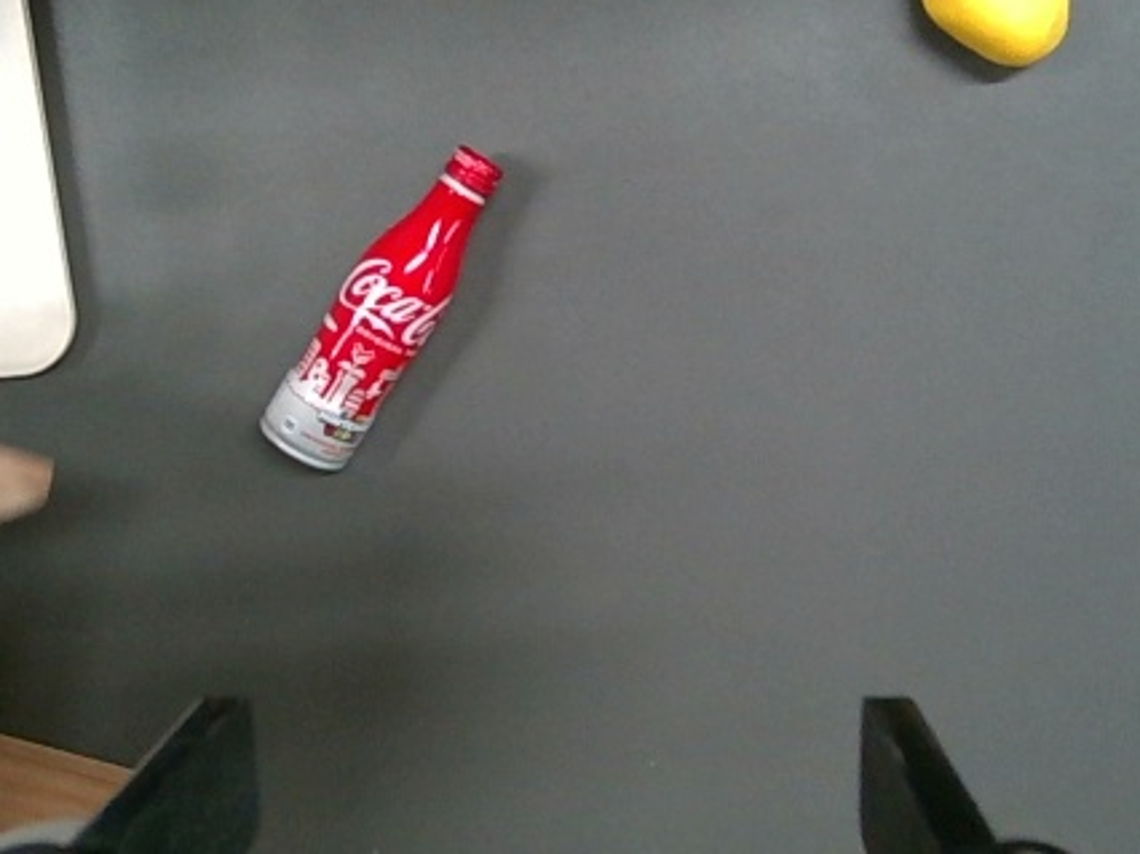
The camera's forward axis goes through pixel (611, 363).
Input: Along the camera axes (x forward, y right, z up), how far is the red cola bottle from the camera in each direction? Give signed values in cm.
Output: (52.9, -11.8, 2.3)
